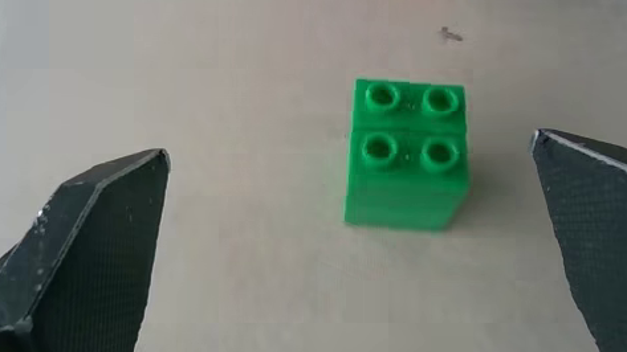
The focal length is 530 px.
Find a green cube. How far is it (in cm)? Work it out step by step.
Position in the image: (407, 155)
Edges: (349, 151), (466, 159)
Size in the image = √((466 − 349)² + (159 − 151)²) = 117 px
True size ≈ 3.1 cm
Distance from the camera = focal length × true size ÷ size in the image = 530 × 3.1 ÷ 117 = 14.0 cm
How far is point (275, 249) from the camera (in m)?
0.164
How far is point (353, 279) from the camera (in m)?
0.159
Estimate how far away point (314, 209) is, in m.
0.169
